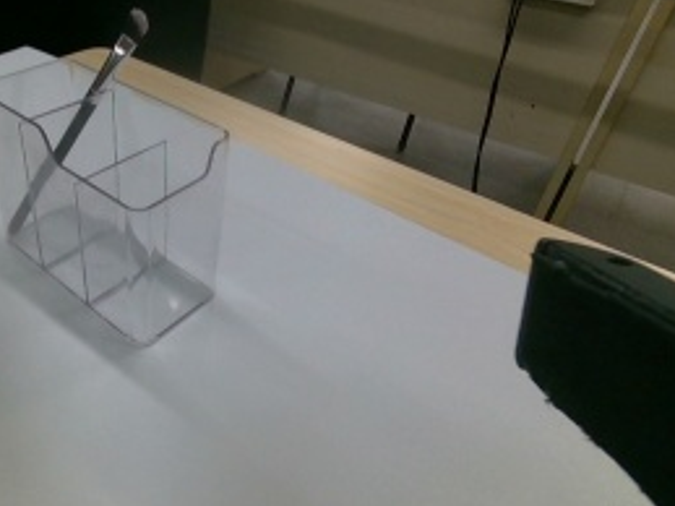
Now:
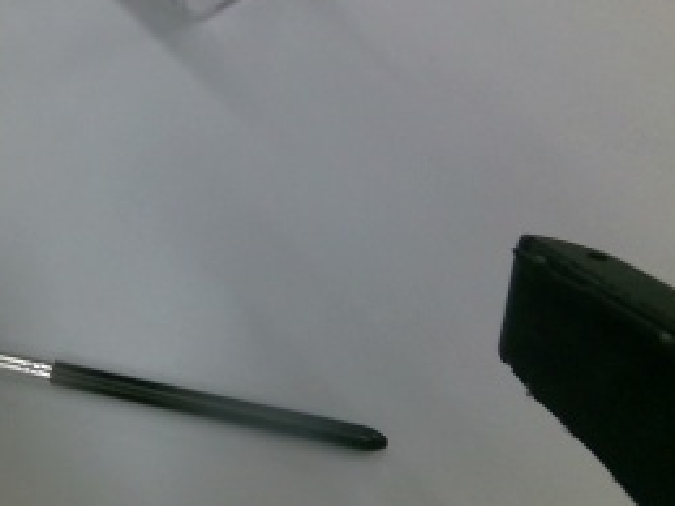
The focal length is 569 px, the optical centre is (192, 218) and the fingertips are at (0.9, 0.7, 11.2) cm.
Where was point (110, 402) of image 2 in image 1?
out of view
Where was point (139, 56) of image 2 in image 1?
[97, 379]
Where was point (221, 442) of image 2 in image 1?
out of view
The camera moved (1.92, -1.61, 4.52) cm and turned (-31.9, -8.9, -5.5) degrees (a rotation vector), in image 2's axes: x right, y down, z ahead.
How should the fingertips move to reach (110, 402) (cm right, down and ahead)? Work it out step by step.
In image 1: out of view, so can't triangulate
Estimated depth ≈ 17.5 cm
Right of the camera = (x - centre x) × depth / focal length = (110 - 192) × 17.5 / 569 = -2.5 cm
Down from the camera = (y - centre y) × depth / focal length = (402 - 218) × 17.5 / 569 = 5.7 cm
Offset = (right, down, depth) - fingertips = (-2.5, 5.7, 17.5) - (0.9, 0.7, 11.2) = (-3.4, 5.0, 6.3) cm
Between the fingers? no
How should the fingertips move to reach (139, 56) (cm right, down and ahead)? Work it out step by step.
In image 1: (97, 379)
Lens distortion: small
With the camera's turn undone = (97, 379) rotated by (31.9, 8.9, 5.5) degrees = (189, 48)
Parallax in x = 189 - 139 = 50 px
Pixels from centre = 189 - 192 = -3 px
Depth = (focal length × move right - pixels from centre × move ahead) / parallax = (569 × 1.92 - (-3) × 4.52) / 50 = (1092.48 - (-13.56)) / 50 = 1106.04 / 50 = 22.1 cm
Right of the camera = (x - centre x) × depth / focal length = (139 - 192) × 22.1 / 569 = -2.1 cm
Down from the camera = (y - centre y) × depth / focal length = (56 - 218) × 22.1 / 569 = -6.3 cm
Offset = (right, down, depth) - fingertips = (-2.1, -6.3, 22.1) - (0.9, 0.7, 11.2) = (-3.0, -7.0, 10.9) cm
Between the fingers? no
